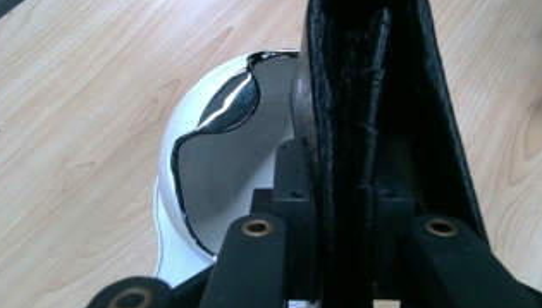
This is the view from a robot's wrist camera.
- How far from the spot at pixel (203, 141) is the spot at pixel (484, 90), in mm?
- 254 mm
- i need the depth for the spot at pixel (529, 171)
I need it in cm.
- 28.4 cm
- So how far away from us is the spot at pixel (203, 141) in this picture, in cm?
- 19.1 cm
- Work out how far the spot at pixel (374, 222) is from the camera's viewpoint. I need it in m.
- 0.077 m
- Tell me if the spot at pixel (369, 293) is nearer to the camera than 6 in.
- Yes
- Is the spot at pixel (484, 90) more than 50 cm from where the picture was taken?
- No
